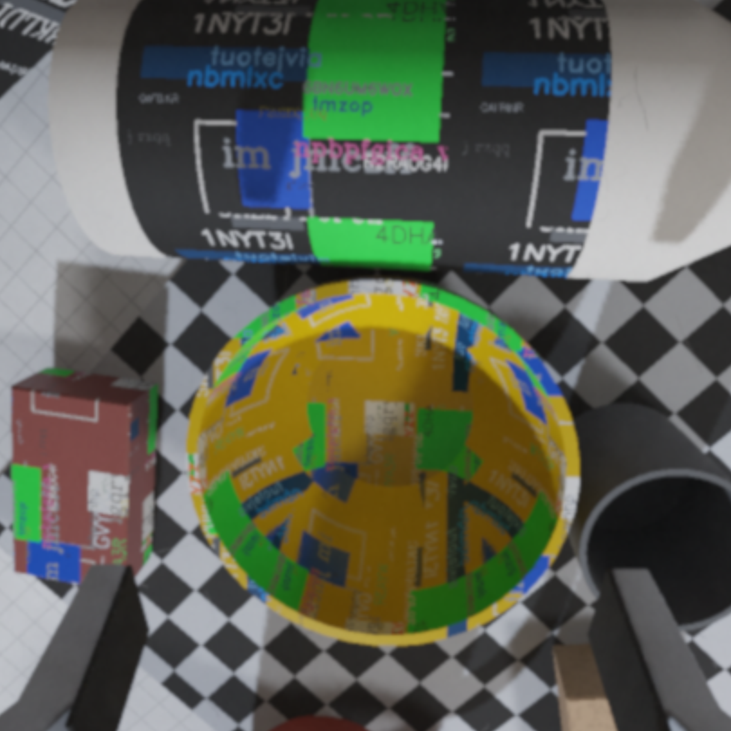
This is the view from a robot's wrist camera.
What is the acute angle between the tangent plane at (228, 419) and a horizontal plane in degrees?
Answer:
About 75 degrees.
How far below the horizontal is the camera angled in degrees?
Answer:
About 72 degrees.
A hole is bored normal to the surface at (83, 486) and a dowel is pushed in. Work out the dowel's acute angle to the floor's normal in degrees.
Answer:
About 0 degrees.
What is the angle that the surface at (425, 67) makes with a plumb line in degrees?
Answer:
About 69 degrees.
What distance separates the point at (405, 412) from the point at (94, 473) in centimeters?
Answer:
About 10 centimeters.
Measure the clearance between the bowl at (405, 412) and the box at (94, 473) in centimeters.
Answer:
About 3 centimeters.
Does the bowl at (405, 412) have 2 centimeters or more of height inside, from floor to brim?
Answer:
Yes.
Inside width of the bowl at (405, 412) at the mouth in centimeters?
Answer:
About 9 centimeters.
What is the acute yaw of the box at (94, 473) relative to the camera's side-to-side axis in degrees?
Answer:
About 83 degrees.
